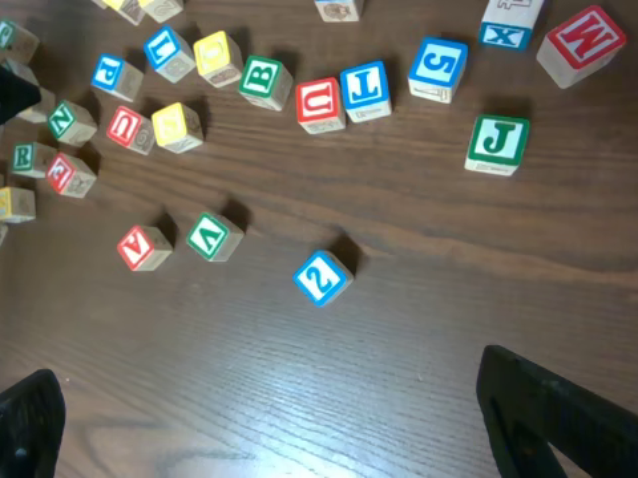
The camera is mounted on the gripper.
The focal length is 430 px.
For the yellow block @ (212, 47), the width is 28 mm.
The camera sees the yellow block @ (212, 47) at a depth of 351 mm.
